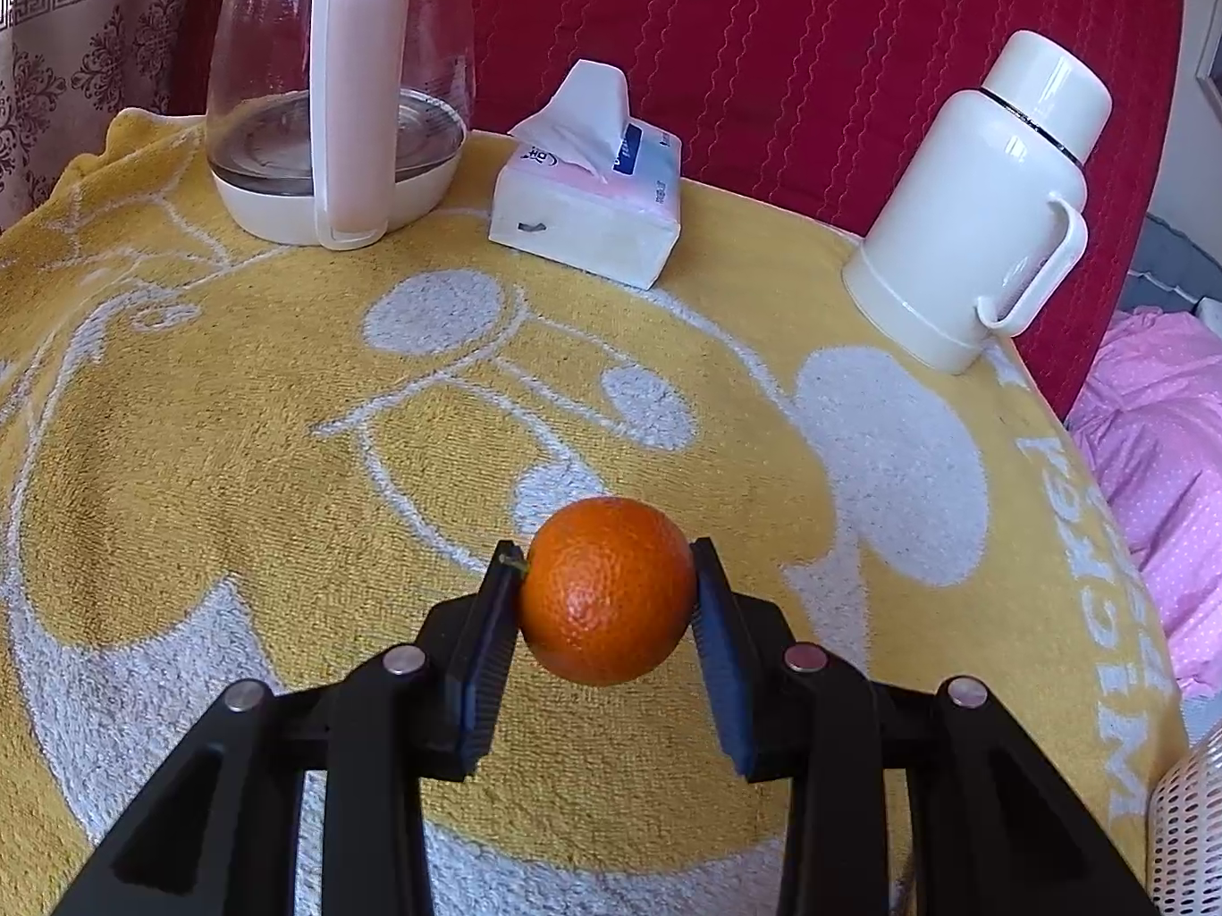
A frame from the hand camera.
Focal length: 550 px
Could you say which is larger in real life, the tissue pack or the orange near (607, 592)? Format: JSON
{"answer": "tissue pack"}
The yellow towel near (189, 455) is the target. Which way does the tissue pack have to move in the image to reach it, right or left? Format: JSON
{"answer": "left"}
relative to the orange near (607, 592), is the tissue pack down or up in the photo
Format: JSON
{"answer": "up"}
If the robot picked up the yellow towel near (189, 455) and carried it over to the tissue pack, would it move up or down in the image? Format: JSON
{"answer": "up"}
